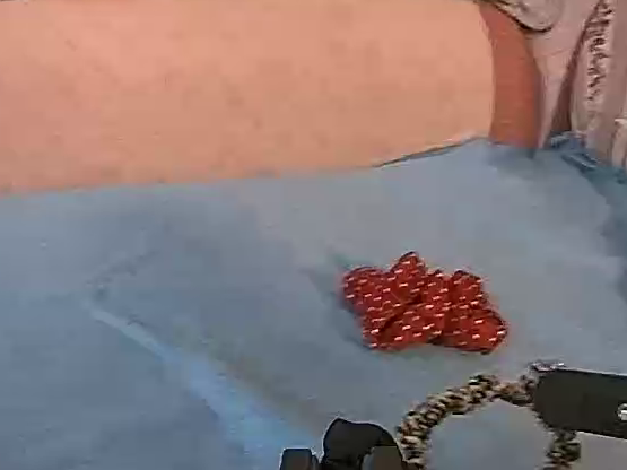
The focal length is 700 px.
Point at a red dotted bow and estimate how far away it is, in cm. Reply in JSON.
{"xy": [406, 302], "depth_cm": 41.0}
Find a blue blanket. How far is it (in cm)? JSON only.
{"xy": [67, 389], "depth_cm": 32.9}
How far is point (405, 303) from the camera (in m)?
0.410
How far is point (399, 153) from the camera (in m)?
0.729
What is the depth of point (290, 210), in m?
0.562
